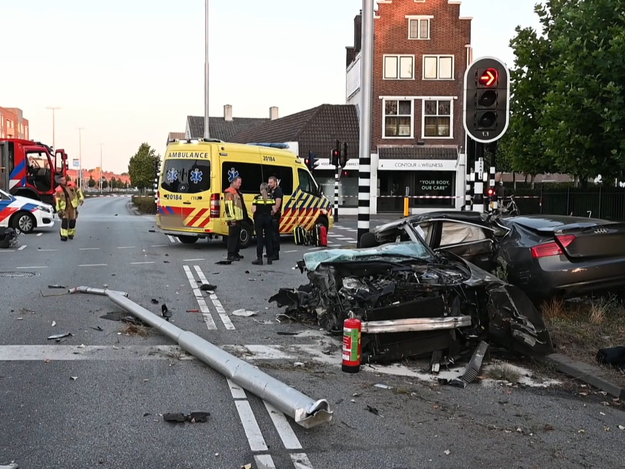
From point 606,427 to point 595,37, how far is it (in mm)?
14127

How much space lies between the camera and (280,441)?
428 cm

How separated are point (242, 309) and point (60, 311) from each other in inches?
88.5

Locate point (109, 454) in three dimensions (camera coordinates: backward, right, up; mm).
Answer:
(-3997, -1186, -1288)

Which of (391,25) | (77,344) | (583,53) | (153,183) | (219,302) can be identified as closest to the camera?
(77,344)

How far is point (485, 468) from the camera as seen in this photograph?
3984 millimetres

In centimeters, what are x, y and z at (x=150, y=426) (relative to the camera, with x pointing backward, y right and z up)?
(-447, -106, -125)

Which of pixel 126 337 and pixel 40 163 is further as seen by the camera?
pixel 40 163

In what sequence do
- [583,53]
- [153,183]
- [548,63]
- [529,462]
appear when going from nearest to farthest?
1. [529,462]
2. [583,53]
3. [548,63]
4. [153,183]

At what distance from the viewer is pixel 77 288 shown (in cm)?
982

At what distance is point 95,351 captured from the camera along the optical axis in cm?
645

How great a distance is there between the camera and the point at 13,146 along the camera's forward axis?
2618cm

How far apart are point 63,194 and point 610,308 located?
14492 mm

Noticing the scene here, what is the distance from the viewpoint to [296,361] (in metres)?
6.29

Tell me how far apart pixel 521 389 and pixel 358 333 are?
1.38 metres

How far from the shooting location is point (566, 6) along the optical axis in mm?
19516

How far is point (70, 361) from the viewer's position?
6.03 metres

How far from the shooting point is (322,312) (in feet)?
24.6

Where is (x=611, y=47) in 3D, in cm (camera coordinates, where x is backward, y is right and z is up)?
(-1645, 699, 437)

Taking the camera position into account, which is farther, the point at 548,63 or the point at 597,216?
the point at 548,63

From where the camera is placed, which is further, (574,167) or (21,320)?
(574,167)

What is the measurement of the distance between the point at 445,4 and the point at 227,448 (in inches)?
1543

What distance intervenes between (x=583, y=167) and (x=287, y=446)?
630 inches
